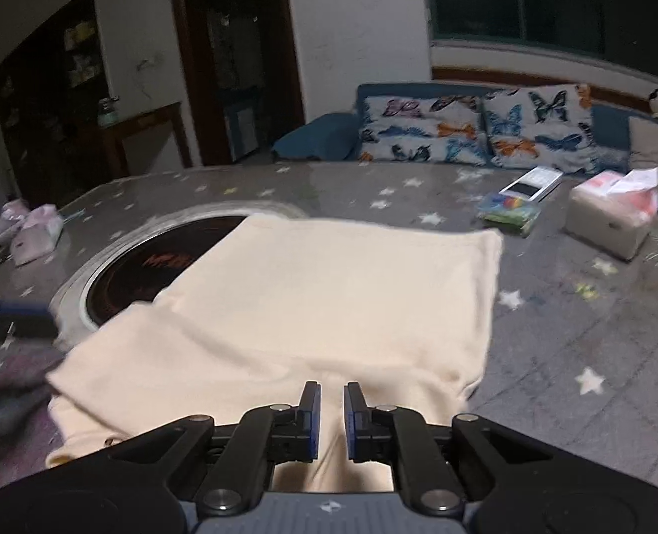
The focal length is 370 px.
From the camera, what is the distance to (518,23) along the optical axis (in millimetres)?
2008

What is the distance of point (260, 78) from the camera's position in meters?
3.68

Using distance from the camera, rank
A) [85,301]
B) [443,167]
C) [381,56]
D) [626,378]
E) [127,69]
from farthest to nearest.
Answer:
1. [127,69]
2. [381,56]
3. [443,167]
4. [85,301]
5. [626,378]

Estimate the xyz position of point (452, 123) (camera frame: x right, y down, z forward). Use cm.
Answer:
(61.9, -73.4, 170.9)

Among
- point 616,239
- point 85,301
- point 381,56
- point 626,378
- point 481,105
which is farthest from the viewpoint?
point 381,56

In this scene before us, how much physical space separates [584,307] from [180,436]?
0.29 meters

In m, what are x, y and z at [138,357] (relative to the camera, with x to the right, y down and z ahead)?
(-0.131, 0.060, 0.225)

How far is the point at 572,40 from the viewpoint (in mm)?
1913

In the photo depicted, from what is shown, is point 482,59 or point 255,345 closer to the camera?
point 255,345

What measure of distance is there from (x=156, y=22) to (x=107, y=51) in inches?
22.16

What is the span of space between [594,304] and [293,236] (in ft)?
0.96

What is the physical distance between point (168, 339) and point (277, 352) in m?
0.08

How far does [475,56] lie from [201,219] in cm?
233.8

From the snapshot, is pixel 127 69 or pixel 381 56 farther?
pixel 127 69

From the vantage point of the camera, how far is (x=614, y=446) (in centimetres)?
14.1

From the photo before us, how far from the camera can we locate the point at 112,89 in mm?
2389

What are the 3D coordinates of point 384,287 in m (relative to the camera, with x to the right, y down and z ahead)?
(0.043, 0.016, 0.286)

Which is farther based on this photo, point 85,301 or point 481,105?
point 481,105

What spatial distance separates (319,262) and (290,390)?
15.5cm

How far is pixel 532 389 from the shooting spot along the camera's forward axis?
0.19 metres

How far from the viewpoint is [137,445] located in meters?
0.07

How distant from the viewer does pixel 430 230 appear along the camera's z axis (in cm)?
37.3

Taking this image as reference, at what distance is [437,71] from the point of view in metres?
1.96
